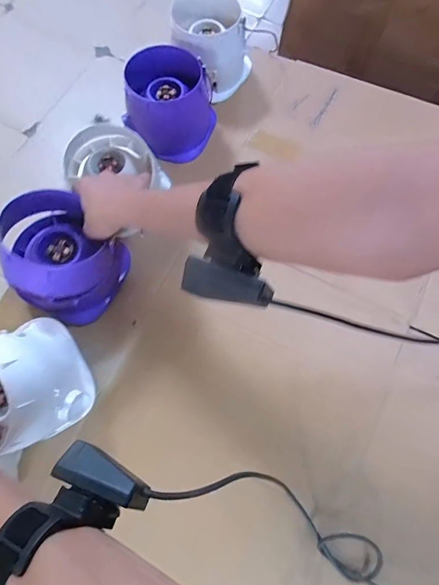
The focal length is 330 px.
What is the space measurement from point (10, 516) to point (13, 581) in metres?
0.039

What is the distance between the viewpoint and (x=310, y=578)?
407mm

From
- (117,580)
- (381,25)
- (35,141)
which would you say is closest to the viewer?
(117,580)

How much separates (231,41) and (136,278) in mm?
411

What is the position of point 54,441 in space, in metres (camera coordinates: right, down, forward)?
(-0.210, 0.190, 0.419)

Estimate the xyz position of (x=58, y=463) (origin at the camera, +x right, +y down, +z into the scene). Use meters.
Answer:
(-0.122, 0.129, 0.250)

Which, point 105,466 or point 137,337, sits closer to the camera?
point 105,466

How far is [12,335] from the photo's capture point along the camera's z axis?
1.212 ft

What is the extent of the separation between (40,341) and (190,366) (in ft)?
0.659

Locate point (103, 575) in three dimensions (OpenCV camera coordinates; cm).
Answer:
(-6.3, 15.2, 17.7)

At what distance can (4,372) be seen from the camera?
322 mm

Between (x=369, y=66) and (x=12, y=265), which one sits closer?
(x=12, y=265)

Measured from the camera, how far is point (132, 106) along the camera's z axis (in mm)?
488

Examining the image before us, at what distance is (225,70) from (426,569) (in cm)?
74.6

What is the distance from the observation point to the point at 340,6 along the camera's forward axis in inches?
28.27

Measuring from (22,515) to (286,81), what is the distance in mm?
701

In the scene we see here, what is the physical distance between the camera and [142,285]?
0.469m

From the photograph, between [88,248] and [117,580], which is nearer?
[117,580]

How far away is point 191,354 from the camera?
0.487m

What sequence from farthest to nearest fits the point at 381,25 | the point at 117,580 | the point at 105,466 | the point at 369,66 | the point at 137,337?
the point at 369,66
the point at 381,25
the point at 137,337
the point at 105,466
the point at 117,580

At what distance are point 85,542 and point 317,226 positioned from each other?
0.243 meters

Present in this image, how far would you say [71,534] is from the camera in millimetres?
206

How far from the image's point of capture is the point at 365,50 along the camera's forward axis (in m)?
0.802
